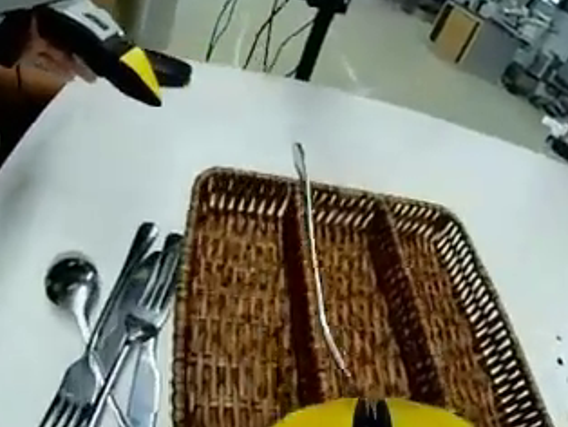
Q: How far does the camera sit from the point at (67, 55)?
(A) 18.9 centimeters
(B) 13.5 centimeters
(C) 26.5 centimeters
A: (C) 26.5 centimeters
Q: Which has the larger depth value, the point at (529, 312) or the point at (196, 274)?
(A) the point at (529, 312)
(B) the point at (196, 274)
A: (A) the point at (529, 312)
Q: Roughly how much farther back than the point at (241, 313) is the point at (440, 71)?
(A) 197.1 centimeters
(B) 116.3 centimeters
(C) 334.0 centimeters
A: (C) 334.0 centimeters
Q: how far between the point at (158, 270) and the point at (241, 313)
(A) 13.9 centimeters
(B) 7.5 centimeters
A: (B) 7.5 centimeters
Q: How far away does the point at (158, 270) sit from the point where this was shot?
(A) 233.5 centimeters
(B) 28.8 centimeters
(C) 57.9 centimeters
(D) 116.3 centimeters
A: (B) 28.8 centimeters
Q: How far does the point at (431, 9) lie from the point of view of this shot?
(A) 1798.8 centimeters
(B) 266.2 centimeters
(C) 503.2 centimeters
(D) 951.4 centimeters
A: (C) 503.2 centimeters
